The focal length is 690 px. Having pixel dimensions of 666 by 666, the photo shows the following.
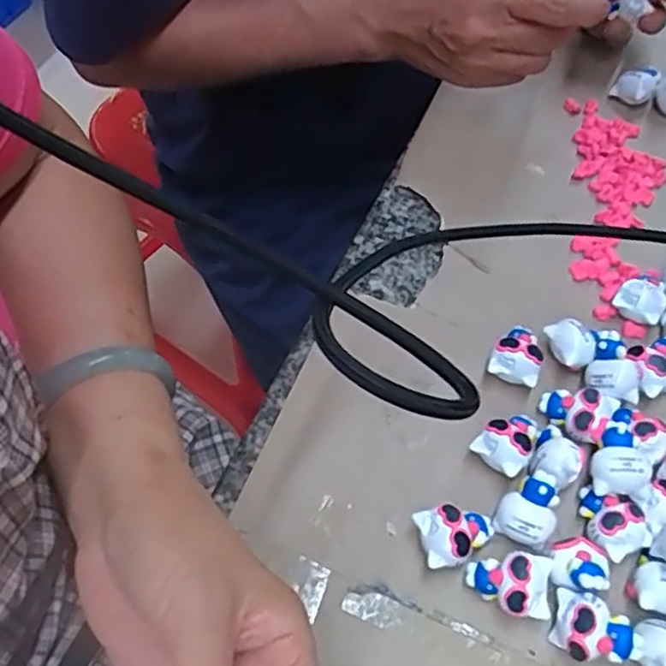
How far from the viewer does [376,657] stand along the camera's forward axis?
0.29 metres

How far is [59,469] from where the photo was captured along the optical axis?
0.958ft

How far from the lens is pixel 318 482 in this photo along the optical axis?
323 mm

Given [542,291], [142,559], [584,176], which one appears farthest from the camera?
[584,176]

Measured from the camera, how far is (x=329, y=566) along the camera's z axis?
0.994ft

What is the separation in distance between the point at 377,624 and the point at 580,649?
0.08 m

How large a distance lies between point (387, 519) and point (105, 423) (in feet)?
0.43

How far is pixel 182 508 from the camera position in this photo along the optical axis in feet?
0.85

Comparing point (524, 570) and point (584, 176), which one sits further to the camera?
point (584, 176)

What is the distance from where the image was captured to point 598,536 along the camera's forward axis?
0.30 metres

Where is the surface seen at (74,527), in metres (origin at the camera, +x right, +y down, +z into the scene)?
(-0.106, 0.080, 0.282)

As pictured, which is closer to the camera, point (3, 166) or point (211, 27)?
point (3, 166)

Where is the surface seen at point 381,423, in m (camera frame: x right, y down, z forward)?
(0.024, 0.045, 0.340)

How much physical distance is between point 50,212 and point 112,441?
131mm

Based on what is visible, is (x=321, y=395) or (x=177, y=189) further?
(x=177, y=189)

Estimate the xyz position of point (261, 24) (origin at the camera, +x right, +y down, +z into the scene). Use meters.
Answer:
(-0.047, -0.202, 0.448)

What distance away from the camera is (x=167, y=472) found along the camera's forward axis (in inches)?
10.71

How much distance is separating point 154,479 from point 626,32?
43.5 cm

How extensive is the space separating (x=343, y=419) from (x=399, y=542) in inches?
2.57

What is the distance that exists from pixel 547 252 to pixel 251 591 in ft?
0.85

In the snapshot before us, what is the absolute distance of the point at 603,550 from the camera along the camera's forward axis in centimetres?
29.9

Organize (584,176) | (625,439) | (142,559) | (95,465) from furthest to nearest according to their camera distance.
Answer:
(584,176)
(625,439)
(95,465)
(142,559)

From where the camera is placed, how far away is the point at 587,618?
276 millimetres
